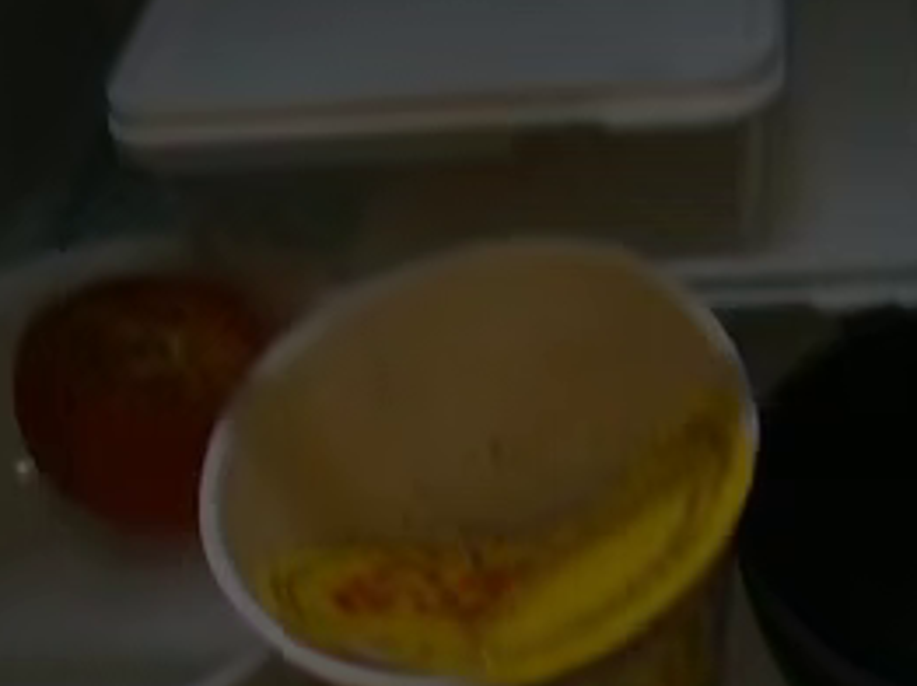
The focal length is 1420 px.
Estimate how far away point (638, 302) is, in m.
0.246
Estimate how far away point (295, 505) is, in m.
0.249
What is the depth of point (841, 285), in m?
0.310
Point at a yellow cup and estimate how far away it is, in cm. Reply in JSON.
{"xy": [533, 397], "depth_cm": 26.9}
